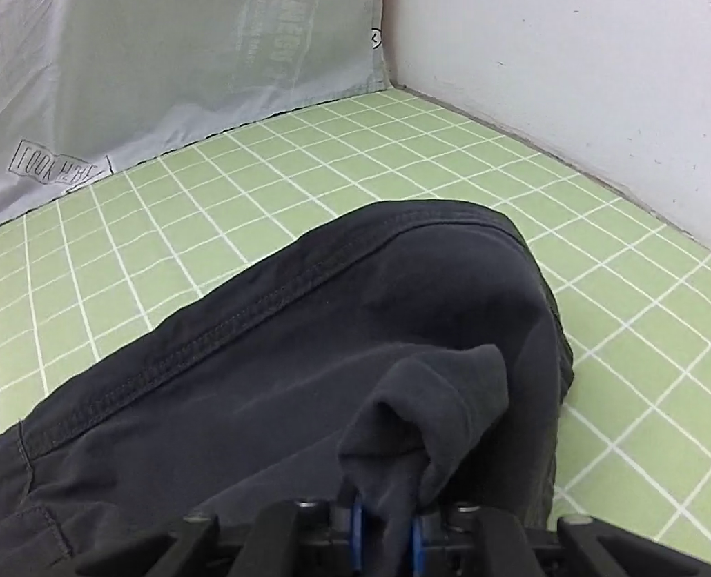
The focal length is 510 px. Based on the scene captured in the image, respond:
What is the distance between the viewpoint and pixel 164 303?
0.31 meters

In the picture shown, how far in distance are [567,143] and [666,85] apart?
12.2 centimetres

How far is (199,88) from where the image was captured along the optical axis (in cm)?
49.9

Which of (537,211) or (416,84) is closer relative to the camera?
(537,211)

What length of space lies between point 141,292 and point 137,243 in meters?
0.06

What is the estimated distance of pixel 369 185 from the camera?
407 mm

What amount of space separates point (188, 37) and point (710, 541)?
56.4 centimetres

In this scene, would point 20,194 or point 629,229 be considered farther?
point 20,194

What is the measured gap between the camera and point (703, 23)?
0.28 m

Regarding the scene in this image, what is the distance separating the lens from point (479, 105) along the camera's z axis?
1.697ft

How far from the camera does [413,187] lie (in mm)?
401

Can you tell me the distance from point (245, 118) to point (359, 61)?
15.3 centimetres

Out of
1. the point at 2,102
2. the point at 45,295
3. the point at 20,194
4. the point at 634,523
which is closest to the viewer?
the point at 634,523

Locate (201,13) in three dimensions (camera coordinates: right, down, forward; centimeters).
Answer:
(-15.3, -27.7, 44.6)

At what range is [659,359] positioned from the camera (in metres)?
0.25

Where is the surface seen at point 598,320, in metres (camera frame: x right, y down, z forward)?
(0.139, 0.015, 0.275)

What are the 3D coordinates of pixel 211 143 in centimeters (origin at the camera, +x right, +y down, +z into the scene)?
(-14.9, -15.3, 50.8)

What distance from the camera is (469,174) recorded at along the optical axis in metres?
0.41

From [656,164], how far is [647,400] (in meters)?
0.23

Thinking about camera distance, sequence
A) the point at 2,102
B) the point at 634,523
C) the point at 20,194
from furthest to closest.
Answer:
the point at 20,194 → the point at 2,102 → the point at 634,523

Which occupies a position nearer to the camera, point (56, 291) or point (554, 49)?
point (56, 291)

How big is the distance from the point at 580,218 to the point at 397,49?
1.139ft

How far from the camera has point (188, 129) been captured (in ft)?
1.69
